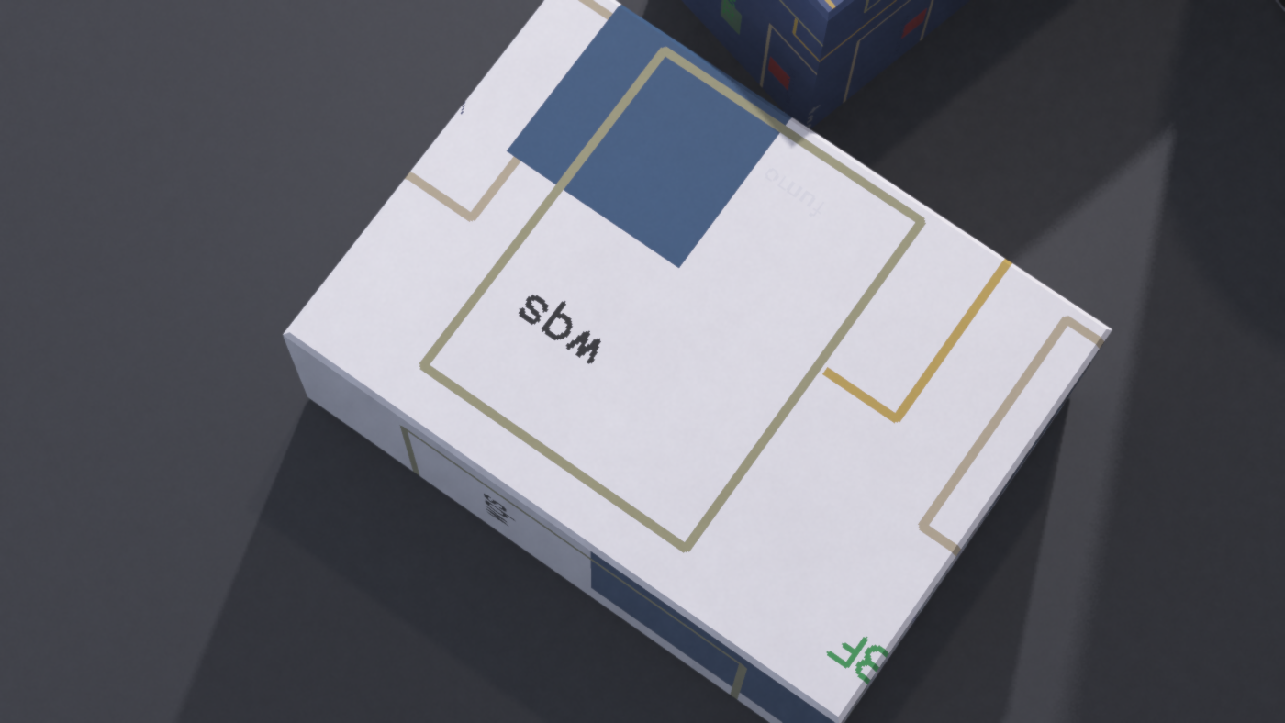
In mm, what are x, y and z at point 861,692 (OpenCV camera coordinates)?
(32, 48, 389)

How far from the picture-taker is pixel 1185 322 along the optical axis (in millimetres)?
443

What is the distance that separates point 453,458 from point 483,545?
0.035 metres

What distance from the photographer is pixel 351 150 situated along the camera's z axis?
449 millimetres

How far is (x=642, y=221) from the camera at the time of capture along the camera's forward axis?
0.407 m

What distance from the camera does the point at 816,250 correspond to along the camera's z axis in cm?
40.6

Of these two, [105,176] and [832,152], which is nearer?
[832,152]

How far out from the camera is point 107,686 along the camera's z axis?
42.4cm

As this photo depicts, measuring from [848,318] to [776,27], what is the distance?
0.174ft

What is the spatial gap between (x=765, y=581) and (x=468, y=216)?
72 millimetres

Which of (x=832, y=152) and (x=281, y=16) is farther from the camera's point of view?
(x=281, y=16)

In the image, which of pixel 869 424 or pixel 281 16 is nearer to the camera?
pixel 869 424

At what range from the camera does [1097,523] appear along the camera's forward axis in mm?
434

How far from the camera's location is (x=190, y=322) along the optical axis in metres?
0.441

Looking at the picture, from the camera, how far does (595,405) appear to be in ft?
1.310

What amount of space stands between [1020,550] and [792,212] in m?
0.070

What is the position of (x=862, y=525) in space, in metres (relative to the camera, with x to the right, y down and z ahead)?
(0.033, 0.024, 0.395)

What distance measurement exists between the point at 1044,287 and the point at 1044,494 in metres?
0.044

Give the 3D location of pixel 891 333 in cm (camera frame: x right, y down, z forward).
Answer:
(3.8, -0.4, 40.3)

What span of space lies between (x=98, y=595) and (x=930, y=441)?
0.136 metres

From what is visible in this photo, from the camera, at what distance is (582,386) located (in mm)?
400
